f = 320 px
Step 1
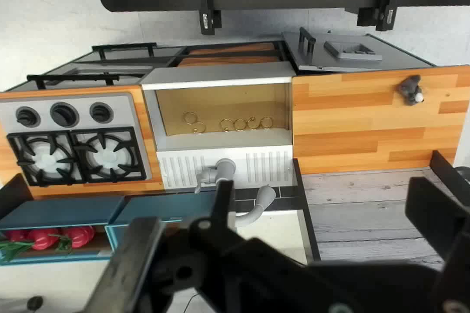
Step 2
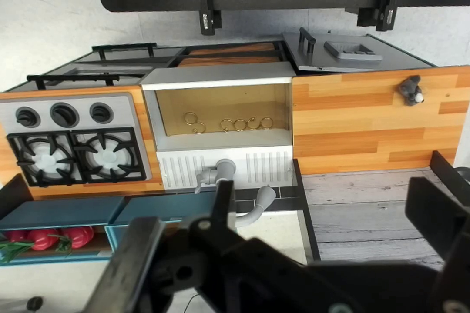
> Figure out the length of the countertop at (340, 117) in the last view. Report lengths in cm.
42.7 centimetres
